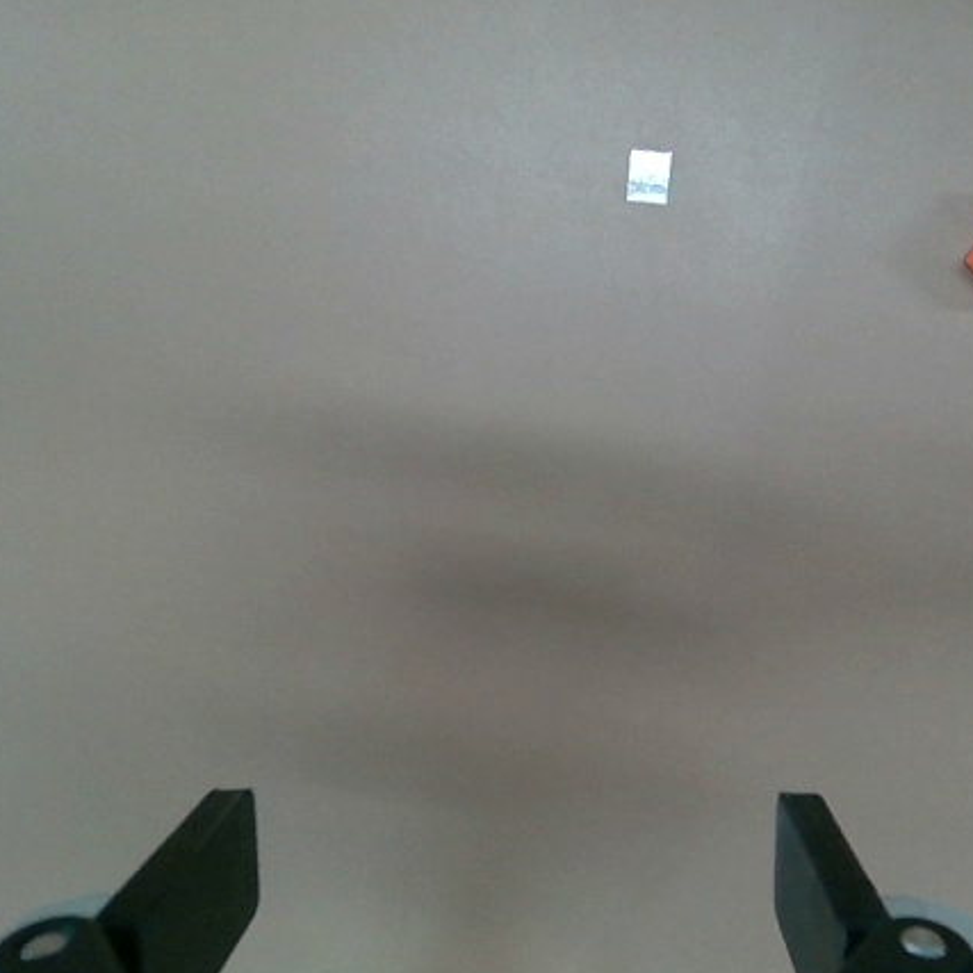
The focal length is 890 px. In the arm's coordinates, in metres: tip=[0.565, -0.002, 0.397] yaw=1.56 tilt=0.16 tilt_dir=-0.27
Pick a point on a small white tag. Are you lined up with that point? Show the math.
Small white tag: at (650, 167)
Where the gripper would land: (585, 421)
Offset right in the picture ≈ 0.040 m
Offset up in the picture ≈ 0.151 m
Picture right, in the arm's axes = (cos(yaw), sin(yaw)) = (cos(1.56), sin(1.56)) = (0.011, 1.000)
Picture up, in the arm's axes = (-sin(yaw), cos(yaw)) = (-1.000, 0.011)
Move = offset right × picture right + offset up × picture up = 0.040 × (0.011, 1.000) + 0.151 × (-1.000, 0.011) = (-0.151, 0.042) m
New position = tip + move = (0.565, -0.002) + (-0.151, 0.042) = (0.414, 0.040) m
Distance to move = √((-0.151)² + 0.042²) = 0.157 m
Lined up (within 0.02 m)? 0.157 ≥ 0.02, so no
